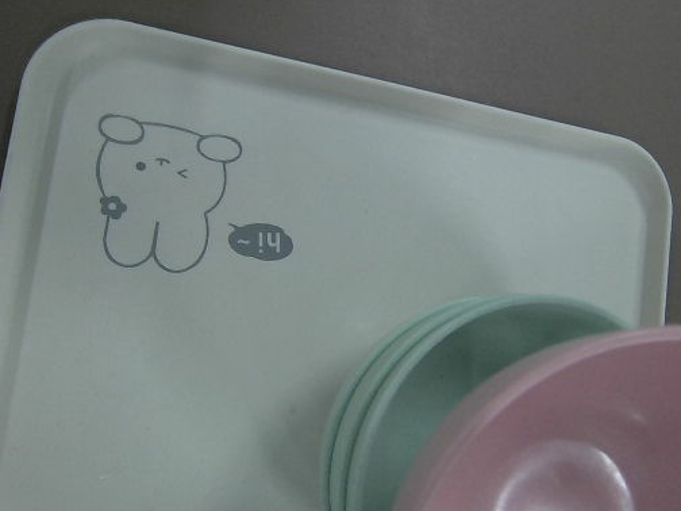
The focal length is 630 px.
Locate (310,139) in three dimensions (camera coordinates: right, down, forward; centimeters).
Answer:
(-1.4, -5.3, 28.7)

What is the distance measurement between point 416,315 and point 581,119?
0.452 ft

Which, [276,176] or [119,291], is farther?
[276,176]

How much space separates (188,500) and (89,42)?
0.640 feet

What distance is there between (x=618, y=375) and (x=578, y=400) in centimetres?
1.5

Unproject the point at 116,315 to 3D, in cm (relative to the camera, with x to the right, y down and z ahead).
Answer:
(-9.2, 2.5, 25.9)

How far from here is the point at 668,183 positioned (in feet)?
1.117

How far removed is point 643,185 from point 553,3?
0.106m

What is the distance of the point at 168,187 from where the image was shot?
269mm

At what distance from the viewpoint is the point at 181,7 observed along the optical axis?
27.8 centimetres

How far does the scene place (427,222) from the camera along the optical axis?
0.300 metres

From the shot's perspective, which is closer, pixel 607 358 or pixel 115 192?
pixel 607 358

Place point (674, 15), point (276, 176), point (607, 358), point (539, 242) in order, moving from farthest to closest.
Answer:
point (674, 15)
point (539, 242)
point (276, 176)
point (607, 358)

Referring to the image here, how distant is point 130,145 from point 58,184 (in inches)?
1.30

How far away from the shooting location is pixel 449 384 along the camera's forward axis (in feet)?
0.886

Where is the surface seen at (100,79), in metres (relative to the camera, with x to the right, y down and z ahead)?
(-0.101, -0.074, 0.265)

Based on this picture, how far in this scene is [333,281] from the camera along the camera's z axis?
28.5cm

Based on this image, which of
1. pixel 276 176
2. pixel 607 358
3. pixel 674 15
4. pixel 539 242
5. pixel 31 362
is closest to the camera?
pixel 607 358

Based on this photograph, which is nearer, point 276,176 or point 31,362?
point 31,362

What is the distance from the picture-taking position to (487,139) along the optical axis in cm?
31.2

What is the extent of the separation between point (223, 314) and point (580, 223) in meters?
0.185

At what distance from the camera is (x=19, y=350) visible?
0.248 metres

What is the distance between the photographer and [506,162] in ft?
1.028
